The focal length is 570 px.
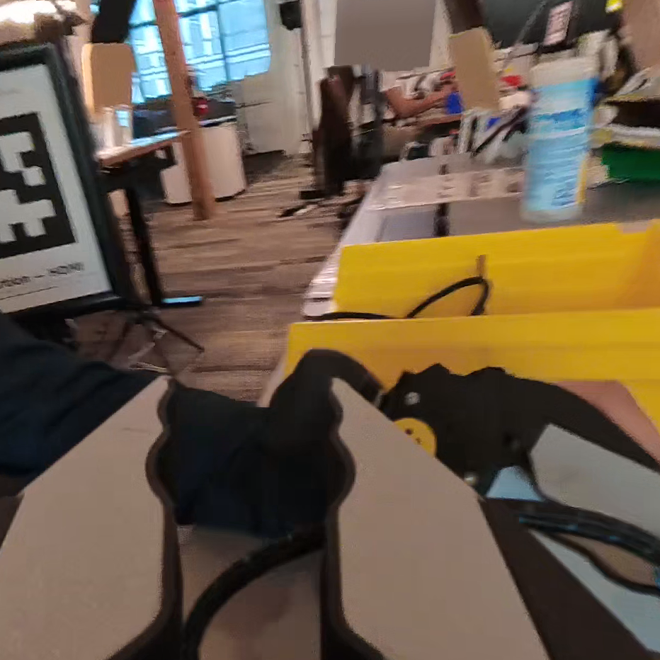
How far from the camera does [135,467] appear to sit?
9.4 centimetres

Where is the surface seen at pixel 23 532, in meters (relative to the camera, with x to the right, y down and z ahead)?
(-0.046, 0.030, 0.076)

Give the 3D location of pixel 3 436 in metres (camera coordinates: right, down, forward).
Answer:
(-0.252, 0.081, 0.397)

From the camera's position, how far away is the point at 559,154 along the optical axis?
3.141ft

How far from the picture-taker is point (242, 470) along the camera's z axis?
1.178 ft

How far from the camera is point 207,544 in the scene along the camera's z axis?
358 mm

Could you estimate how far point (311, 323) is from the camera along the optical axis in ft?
1.411

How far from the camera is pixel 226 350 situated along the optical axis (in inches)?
104.51

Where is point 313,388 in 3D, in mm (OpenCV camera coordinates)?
(-7, 20, 180)

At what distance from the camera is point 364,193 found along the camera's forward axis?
4.928 metres

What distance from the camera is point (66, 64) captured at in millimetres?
687

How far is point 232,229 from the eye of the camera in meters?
5.003
